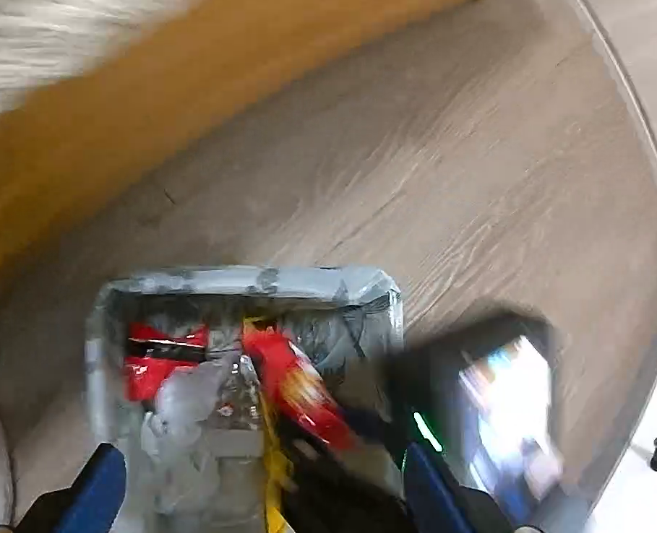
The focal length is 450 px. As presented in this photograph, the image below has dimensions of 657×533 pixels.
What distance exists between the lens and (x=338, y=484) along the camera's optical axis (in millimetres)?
184

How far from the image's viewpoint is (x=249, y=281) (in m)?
0.27

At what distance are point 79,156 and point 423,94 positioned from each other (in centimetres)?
53.3

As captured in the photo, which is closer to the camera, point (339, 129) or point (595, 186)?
point (339, 129)

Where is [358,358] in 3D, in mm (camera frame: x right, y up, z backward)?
(24, -71, -344)

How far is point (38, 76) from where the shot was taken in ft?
0.24

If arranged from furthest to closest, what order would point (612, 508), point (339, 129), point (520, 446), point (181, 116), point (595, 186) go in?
1. point (595, 186)
2. point (612, 508)
3. point (339, 129)
4. point (181, 116)
5. point (520, 446)

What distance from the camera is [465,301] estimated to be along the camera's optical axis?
60.3 centimetres

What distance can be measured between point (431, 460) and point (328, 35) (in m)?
0.31

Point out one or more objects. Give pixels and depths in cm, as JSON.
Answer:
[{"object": "crumpled white plastic bag", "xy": [189, 412], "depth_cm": 35.5}]

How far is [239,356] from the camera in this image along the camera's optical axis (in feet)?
1.27

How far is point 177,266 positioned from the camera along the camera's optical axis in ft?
1.40

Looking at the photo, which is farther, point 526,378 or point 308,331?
point 308,331

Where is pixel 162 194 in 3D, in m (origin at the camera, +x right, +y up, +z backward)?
(-0.165, 0.077, -0.427)

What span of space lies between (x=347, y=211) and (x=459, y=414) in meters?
0.41

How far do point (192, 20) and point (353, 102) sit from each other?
17.38 inches

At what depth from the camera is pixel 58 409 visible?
0.35 m

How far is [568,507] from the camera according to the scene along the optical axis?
14.7 centimetres
